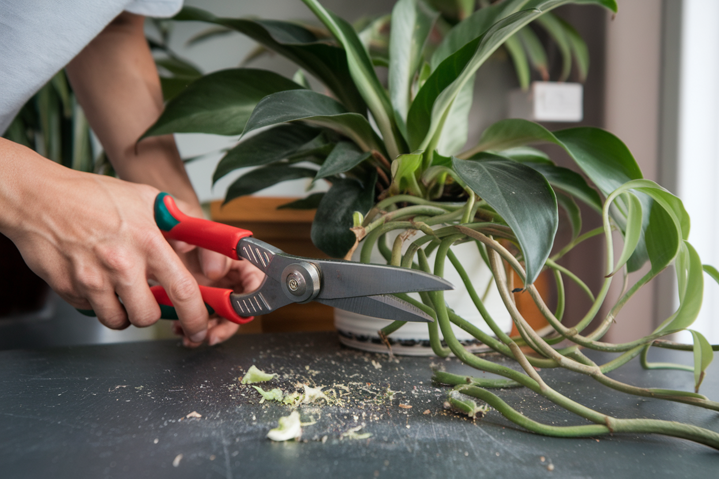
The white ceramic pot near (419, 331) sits 0.432m from the camera.
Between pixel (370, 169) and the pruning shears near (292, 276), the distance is 0.136m.
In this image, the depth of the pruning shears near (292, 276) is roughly 0.352m.
